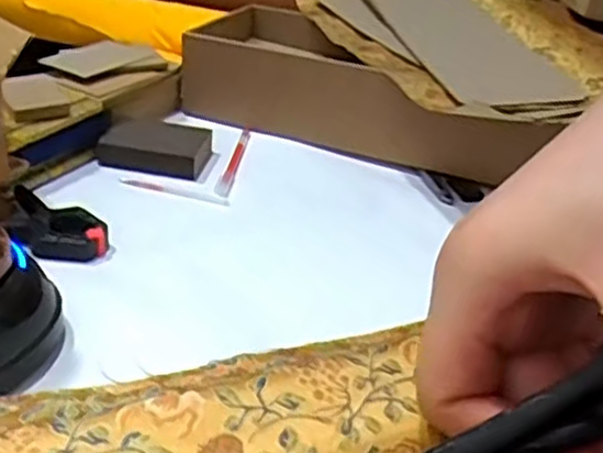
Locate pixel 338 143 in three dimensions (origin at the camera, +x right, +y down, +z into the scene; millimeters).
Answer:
(38, -86, 791)

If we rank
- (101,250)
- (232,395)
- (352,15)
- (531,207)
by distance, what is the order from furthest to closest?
(352,15) → (101,250) → (232,395) → (531,207)

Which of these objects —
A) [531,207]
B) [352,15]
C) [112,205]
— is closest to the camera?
[531,207]

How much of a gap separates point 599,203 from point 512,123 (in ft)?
1.45

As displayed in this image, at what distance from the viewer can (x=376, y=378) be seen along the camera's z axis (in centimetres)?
25.1

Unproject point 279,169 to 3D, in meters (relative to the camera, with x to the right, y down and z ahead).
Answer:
(-0.021, -0.054, 0.734)

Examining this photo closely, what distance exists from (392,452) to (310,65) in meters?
0.57

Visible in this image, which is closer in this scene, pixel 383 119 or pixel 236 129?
pixel 383 119

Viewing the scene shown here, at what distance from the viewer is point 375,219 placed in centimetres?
68.1

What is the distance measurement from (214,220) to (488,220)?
48.2 cm

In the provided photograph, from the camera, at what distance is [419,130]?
699mm

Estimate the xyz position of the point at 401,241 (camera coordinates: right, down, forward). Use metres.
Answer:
(0.084, 0.013, 0.650)

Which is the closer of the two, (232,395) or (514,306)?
(514,306)

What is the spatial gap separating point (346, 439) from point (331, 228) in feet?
1.47

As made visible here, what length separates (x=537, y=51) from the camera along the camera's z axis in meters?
0.76

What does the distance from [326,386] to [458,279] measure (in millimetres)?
59

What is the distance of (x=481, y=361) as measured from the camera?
219mm

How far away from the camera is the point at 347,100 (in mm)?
745

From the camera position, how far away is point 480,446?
7.38 inches

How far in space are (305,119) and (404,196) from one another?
0.14m

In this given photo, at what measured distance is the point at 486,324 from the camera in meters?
0.21

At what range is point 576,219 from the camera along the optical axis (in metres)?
0.21

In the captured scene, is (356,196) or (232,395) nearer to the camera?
(232,395)
